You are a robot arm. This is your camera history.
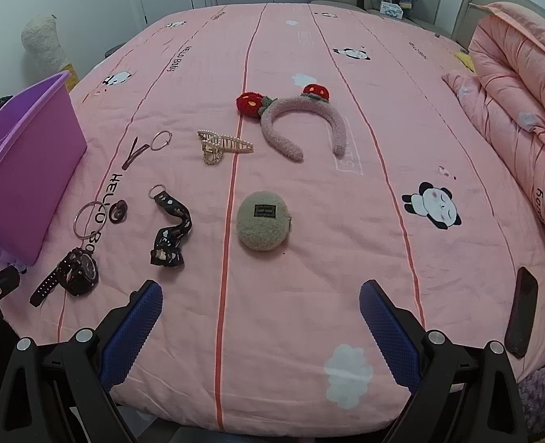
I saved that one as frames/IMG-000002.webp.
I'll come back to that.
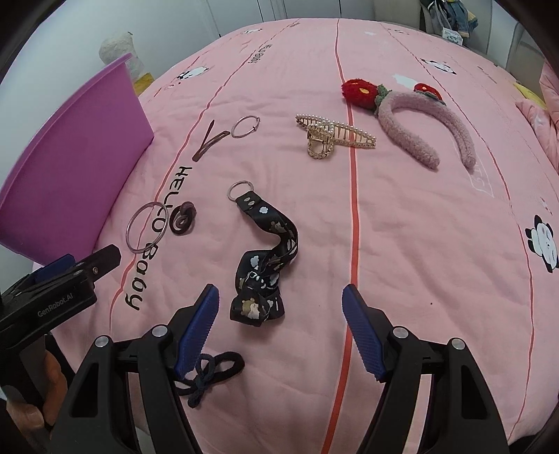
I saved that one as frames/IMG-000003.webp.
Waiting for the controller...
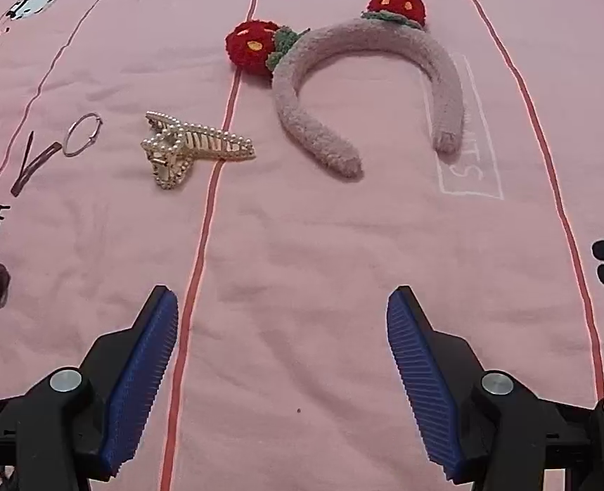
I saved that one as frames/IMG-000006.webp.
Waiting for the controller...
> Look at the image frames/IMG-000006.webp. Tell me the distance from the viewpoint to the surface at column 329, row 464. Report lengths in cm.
20.7
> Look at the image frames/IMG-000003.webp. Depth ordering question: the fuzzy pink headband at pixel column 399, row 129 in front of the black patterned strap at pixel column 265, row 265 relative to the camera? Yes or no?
no
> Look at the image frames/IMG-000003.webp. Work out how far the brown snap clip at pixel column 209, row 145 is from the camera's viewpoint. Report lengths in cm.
27.7
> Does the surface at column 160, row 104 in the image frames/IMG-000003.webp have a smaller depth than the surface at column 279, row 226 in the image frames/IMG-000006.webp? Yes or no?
no
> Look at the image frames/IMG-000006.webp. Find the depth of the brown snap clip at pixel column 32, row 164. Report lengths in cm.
35.4
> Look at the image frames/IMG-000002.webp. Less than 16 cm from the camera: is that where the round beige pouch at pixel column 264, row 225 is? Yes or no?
no
